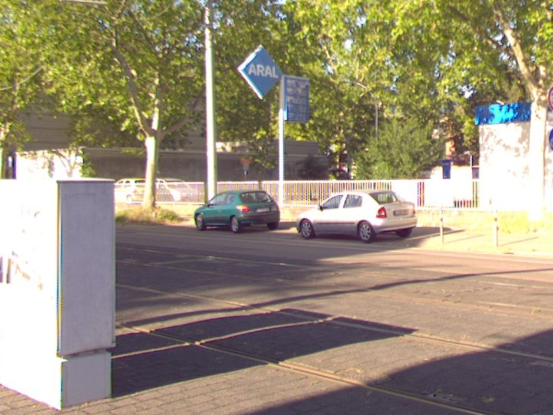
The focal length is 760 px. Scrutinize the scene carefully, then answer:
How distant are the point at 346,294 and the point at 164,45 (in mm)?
26985

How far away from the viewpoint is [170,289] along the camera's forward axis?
10756 millimetres

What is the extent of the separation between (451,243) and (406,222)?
170cm

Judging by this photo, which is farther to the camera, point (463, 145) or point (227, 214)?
point (463, 145)

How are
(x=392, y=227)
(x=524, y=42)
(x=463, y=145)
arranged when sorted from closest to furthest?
(x=392, y=227), (x=524, y=42), (x=463, y=145)

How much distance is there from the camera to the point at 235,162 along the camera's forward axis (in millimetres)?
54643

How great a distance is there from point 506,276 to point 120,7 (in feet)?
82.6

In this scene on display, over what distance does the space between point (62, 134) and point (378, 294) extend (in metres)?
67.4

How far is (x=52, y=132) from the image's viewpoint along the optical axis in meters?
73.1

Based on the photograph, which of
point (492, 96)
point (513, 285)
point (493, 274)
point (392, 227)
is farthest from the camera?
point (492, 96)

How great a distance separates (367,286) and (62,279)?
5.82 metres

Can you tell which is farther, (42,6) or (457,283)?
(42,6)

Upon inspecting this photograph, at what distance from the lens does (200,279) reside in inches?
465

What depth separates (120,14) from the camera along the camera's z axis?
101 feet

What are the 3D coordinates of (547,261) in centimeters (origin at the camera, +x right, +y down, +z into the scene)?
(547, 110, 1485)

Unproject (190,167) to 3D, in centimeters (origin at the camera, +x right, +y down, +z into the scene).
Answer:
(-541, -261, 5256)

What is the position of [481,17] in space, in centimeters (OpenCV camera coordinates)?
(613, -556, 2208)

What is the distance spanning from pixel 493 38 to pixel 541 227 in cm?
749

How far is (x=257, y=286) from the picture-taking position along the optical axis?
10.7 meters

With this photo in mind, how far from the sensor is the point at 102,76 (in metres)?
39.7

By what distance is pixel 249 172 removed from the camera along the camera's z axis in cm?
5540

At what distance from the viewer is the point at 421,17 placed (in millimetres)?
22816

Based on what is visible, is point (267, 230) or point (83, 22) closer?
point (267, 230)
